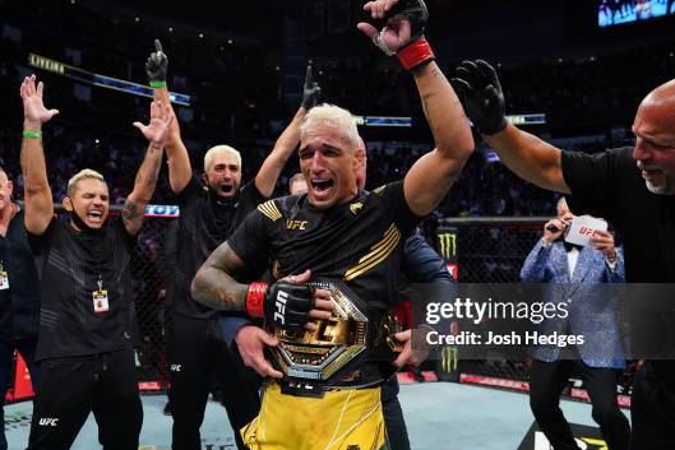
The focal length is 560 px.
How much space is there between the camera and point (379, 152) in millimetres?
24329

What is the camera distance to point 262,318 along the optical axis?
73.8 inches

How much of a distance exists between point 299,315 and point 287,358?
0.63ft

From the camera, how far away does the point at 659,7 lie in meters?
19.0

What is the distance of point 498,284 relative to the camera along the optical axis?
23.2ft

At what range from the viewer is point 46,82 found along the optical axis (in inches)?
650

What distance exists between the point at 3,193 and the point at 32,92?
1178 mm

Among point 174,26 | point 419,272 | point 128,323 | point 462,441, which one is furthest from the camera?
point 174,26

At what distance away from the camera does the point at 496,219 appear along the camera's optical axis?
19.9 ft

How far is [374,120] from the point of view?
24.0 m

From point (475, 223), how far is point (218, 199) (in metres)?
3.81

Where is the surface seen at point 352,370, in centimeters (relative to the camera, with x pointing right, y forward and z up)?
(5, 168, -44)

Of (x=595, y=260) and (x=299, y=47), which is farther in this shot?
(x=299, y=47)

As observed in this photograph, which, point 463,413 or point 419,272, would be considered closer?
point 419,272

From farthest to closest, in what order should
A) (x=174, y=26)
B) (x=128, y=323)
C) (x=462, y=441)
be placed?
(x=174, y=26) > (x=462, y=441) > (x=128, y=323)

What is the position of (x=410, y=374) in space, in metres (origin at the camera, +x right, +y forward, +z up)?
(0.87, 6.68, -1.79)

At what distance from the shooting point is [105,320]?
2.84m

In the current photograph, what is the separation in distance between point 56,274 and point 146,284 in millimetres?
4001

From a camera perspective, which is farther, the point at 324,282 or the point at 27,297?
the point at 27,297

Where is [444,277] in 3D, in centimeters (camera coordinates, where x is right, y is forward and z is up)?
(47, 244, -23)

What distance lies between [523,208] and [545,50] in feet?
22.3

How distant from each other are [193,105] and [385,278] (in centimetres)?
1996

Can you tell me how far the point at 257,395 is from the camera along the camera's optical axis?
305cm
